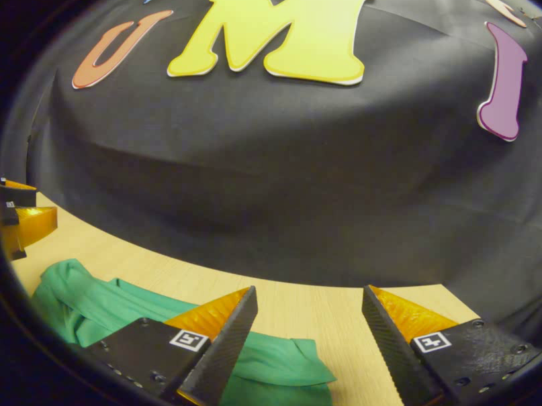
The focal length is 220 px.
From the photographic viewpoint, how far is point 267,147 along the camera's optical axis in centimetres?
30.4

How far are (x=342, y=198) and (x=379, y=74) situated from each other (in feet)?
0.750

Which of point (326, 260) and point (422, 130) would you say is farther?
point (326, 260)

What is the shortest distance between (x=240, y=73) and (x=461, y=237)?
1.722ft

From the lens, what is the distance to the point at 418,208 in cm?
29.5

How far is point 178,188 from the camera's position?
35.2cm

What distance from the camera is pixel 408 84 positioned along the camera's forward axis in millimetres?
222

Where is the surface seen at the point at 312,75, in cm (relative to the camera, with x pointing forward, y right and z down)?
(25.9, 5.1, -21.1)

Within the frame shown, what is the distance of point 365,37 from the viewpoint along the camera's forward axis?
21.8cm

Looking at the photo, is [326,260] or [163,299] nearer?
[163,299]

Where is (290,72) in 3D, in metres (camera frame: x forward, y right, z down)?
(0.265, 0.019, -0.220)

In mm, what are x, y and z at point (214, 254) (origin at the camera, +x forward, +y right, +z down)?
(389, -109, 108)

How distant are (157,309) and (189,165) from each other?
0.251 metres

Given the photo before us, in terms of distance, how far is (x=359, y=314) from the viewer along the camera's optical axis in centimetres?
27.6

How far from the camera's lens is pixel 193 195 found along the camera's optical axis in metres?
0.353

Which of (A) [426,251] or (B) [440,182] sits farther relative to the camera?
(A) [426,251]

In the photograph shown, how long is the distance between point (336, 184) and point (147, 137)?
0.343 meters

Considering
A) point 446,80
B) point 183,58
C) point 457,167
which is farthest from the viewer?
point 183,58

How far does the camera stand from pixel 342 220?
0.328 meters

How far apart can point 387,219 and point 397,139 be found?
14.6cm

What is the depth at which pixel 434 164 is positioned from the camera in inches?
10.31

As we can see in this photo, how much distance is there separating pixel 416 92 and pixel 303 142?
0.199 m

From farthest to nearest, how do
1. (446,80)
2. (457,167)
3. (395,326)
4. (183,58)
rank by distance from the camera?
1. (183,58)
2. (457,167)
3. (446,80)
4. (395,326)
